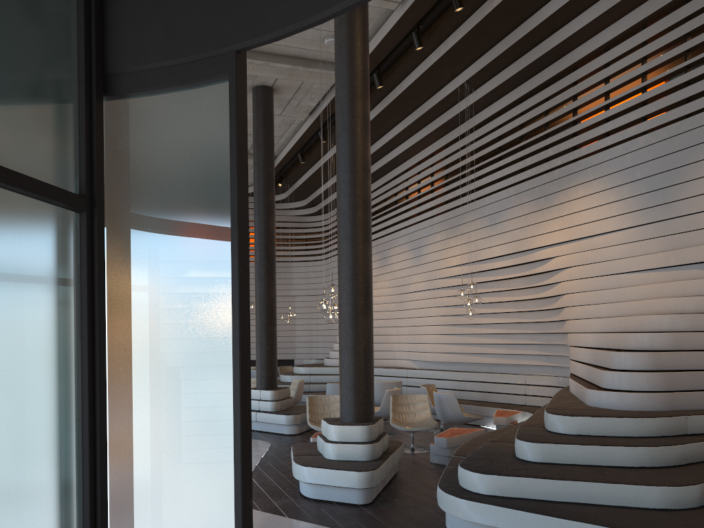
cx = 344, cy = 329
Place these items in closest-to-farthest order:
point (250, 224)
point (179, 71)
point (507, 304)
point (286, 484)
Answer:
point (179, 71), point (286, 484), point (507, 304), point (250, 224)

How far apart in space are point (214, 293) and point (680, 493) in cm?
388

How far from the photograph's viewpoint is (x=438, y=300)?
11829 mm

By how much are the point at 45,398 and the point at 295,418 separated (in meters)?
8.38

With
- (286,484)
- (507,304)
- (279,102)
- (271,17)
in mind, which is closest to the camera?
(271,17)

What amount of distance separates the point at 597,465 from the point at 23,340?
4481 mm

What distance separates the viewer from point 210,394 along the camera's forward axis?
5.86ft

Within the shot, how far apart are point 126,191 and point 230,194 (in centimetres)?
39

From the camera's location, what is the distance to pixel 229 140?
1.76 metres

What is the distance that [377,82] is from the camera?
9998 mm

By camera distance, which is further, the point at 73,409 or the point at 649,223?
the point at 649,223

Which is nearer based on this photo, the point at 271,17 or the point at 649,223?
the point at 271,17

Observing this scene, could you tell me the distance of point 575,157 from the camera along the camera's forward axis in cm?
815

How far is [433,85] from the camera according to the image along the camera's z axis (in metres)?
10.1

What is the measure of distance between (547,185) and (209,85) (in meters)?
7.77

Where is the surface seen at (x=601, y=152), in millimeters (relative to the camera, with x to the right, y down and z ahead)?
(3265, -2253, 7702)

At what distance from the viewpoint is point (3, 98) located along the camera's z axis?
1.48 meters

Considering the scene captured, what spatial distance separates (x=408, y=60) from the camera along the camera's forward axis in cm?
957

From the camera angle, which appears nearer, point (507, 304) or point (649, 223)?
point (649, 223)

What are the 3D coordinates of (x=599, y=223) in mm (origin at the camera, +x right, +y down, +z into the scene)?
(3254, -1354, 7760)

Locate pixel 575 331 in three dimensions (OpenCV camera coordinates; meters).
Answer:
(3.07, 0.03, 8.08)

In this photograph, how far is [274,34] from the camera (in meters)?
1.64

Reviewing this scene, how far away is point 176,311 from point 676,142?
6.68 metres
